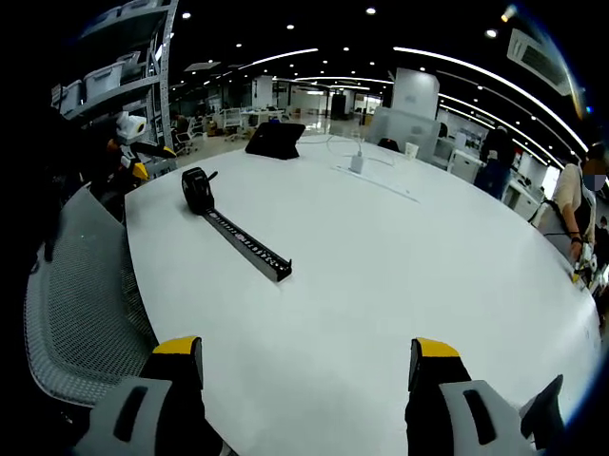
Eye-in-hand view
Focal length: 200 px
What is the distance between the camera and the blade near (248, 247)?

27.9 cm

What is the distance between the camera and pixel (156, 256)?

26.7 cm

What is the distance between the camera and the case near (197, 187)?

34.4 cm

What is the distance between the camera and pixel (323, 373)?

16.0 cm

